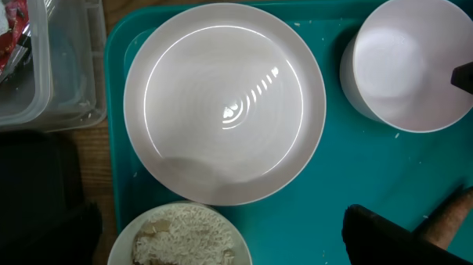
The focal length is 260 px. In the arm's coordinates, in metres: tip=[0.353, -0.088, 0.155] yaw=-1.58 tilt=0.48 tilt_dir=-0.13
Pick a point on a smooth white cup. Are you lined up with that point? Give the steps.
Smooth white cup: at (411, 44)
Spot straight below the gripper: (212, 161)
Offset right in the picture ~ 0.199 m
Offset up in the picture ~ 0.120 m
Picture right, in the arm's axes = (cos(yaw), sin(yaw)) = (cos(-1.58), sin(-1.58)) = (-0.009, -1.000)
Picture up, in the arm's axes = (-sin(yaw), cos(yaw)) = (1.000, -0.009)
Move = offset right * picture right + offset up * picture up = 0.199 * (-0.009, -1.000) + 0.120 * (1.000, -0.009) = (0.118, -0.200) m
Target = tip + move = (0.353, -0.088) + (0.118, -0.200) = (0.471, -0.288) m
Length of the move = sqrt(0.118**2 + (-0.200)**2) = 0.232 m
Lined up (within 0.02 m)? 0.232 >= 0.02, so no
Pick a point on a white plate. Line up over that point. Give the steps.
White plate: at (225, 100)
Spot straight below the gripper: (212, 161)
Offset right in the picture ~ 0.012 m
Offset up in the picture ~ 0.061 m
Picture right, in the arm's axes = (cos(yaw), sin(yaw)) = (cos(-1.58), sin(-1.58)) = (-0.009, -1.000)
Picture up, in the arm's axes = (-sin(yaw), cos(yaw)) = (1.000, -0.009)
Move = offset right * picture right + offset up * picture up = 0.012 * (-0.009, -1.000) + 0.061 * (1.000, -0.009) = (0.061, -0.013) m
Target = tip + move = (0.353, -0.088) + (0.061, -0.013) = (0.414, -0.101) m
Length of the move = sqrt(0.061**2 + (-0.013)**2) = 0.062 m
Lined up before moving (within 0.02 m)? 0.062 >= 0.02, so no
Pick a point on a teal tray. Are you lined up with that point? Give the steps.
Teal tray: at (391, 173)
Spot straight below the gripper: (212, 161)
Offset right in the picture ~ 0.188 m
Offset up in the picture ~ -0.012 m
Picture right, in the arm's axes = (cos(yaw), sin(yaw)) = (cos(-1.58), sin(-1.58)) = (-0.009, -1.000)
Picture up, in the arm's axes = (-sin(yaw), cos(yaw)) = (1.000, -0.009)
Move = offset right * picture right + offset up * picture up = 0.188 * (-0.009, -1.000) + (-0.012) * (1.000, -0.009) = (-0.014, -0.188) m
Target = tip + move = (0.353, -0.088) + (-0.014, -0.188) = (0.339, -0.276) m
Length of the move = sqrt((-0.014)**2 + (-0.188)**2) = 0.189 m
Lined up (within 0.02 m)? 0.189 >= 0.02, so no
